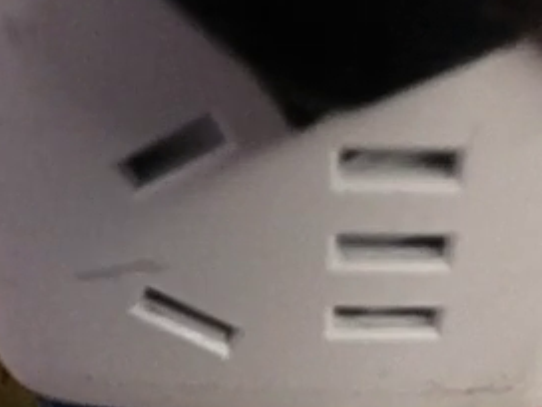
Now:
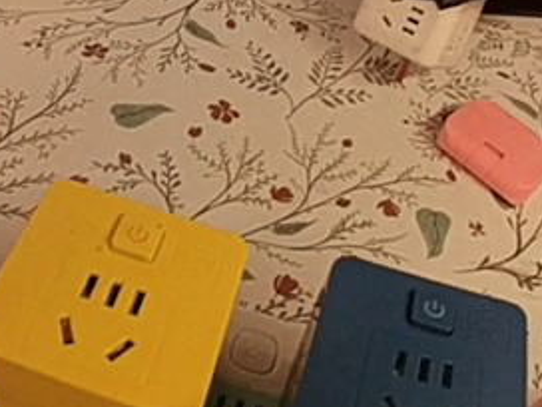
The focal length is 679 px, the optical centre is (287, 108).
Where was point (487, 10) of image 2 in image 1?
out of view
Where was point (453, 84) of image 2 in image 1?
out of view
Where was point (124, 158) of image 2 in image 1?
out of view
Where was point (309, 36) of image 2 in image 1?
out of view
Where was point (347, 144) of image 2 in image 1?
hidden
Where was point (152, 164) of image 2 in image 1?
out of view
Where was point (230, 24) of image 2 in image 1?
out of view
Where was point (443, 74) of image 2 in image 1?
out of view
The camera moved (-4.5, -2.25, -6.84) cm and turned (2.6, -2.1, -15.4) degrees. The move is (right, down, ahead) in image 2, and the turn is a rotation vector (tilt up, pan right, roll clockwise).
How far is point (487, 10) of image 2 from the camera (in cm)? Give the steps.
In image 1: out of view, so can't triangulate
Estimated depth ~ 41.7 cm
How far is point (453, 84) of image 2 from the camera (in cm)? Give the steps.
In image 1: out of view, so can't triangulate
Estimated depth ~ 43.8 cm
